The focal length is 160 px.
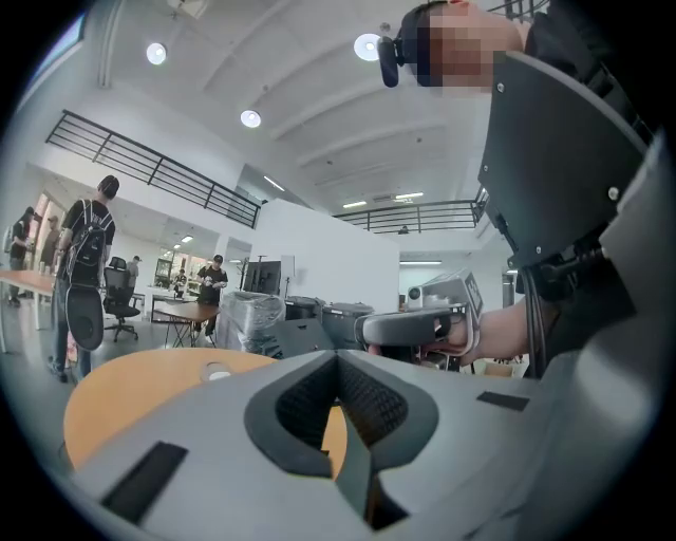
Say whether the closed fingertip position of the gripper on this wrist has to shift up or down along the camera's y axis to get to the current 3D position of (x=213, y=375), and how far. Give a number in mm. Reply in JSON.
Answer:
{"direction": "down", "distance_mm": 540}

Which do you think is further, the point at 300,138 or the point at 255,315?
the point at 300,138

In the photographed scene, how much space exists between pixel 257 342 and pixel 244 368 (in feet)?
3.25

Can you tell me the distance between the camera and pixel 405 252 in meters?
5.28

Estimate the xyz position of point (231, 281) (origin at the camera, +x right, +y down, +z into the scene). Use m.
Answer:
(-7.343, 1.005, 9.844)

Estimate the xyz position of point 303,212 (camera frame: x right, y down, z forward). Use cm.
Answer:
(-109.6, -176.1, 493.2)

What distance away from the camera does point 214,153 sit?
4.46 meters

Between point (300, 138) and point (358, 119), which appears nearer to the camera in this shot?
point (358, 119)

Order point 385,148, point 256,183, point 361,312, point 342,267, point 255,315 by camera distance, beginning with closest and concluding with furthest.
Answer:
point 255,315
point 361,312
point 342,267
point 385,148
point 256,183

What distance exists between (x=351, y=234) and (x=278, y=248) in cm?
265.7

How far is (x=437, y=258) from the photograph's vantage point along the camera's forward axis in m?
5.77

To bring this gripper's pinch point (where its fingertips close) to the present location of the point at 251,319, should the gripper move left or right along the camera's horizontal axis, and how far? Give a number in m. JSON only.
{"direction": "left", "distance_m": 1.121}

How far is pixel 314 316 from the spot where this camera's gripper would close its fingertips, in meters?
2.93

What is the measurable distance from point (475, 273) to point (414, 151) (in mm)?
5911

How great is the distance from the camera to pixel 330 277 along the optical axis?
400.1 centimetres

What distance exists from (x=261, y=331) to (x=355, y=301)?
85.33 inches

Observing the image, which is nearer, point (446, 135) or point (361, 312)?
point (361, 312)

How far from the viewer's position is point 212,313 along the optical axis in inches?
93.27

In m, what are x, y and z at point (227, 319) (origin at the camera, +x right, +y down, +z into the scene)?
(-1.588, 0.760, 1.970)

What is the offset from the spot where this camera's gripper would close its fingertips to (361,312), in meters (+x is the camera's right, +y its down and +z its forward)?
(0.359, 0.630, 2.226)

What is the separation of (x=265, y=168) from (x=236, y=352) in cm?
796.0

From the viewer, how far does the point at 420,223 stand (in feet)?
17.30

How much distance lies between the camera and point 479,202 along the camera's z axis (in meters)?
4.28

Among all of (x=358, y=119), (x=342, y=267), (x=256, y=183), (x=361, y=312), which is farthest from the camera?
(x=256, y=183)

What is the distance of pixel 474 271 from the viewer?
5.33 metres

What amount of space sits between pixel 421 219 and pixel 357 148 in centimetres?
441.4

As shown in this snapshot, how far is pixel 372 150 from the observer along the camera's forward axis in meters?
6.32
